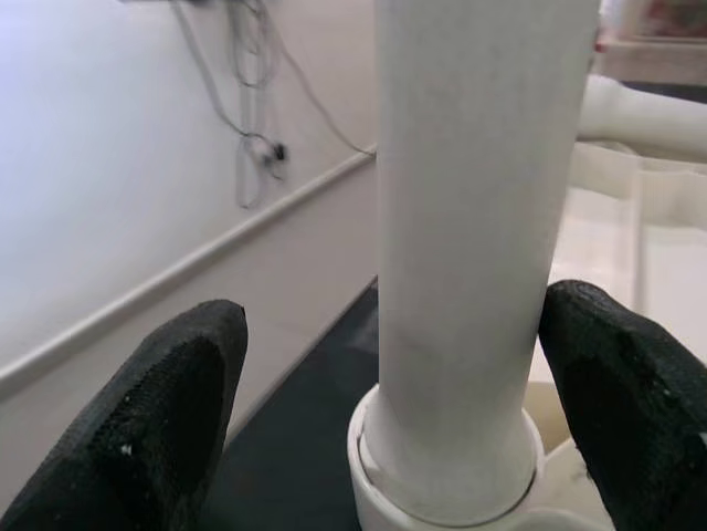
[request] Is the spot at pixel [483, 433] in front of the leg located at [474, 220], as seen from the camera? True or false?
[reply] False
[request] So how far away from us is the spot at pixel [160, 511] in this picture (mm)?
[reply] ~63 millimeters
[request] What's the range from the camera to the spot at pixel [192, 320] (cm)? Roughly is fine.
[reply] ~8 centimeters
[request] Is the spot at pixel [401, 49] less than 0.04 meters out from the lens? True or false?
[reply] False
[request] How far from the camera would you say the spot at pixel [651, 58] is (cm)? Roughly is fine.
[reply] ~92 centimeters
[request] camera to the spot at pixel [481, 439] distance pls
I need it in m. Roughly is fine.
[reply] ~0.10 meters
